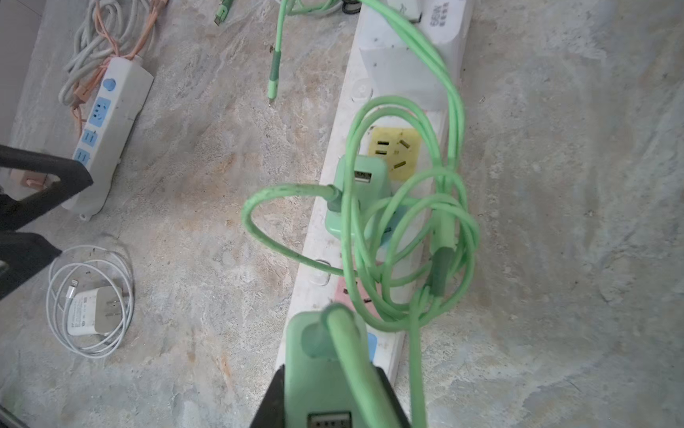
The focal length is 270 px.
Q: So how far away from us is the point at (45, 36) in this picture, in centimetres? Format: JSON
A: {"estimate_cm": 51.4}
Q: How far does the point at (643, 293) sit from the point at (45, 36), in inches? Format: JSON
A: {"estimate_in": 35.3}
